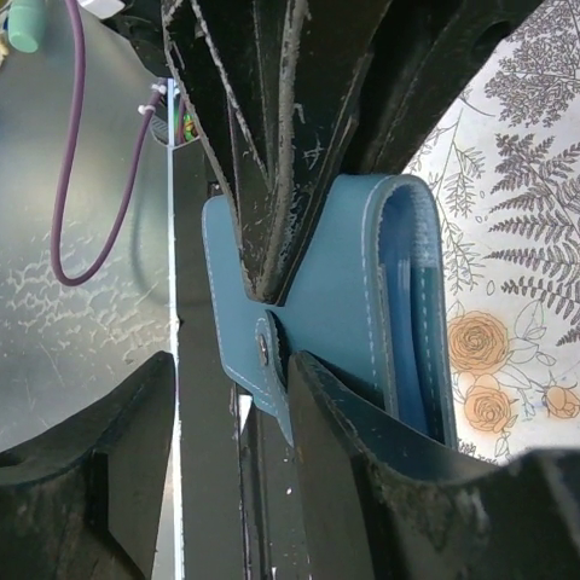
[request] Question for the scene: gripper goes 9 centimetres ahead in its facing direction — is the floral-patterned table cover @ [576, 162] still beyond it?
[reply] Yes.
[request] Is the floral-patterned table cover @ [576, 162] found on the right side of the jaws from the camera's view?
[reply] Yes.
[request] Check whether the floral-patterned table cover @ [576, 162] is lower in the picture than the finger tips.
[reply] No.
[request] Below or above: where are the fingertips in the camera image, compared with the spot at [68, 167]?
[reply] Below.
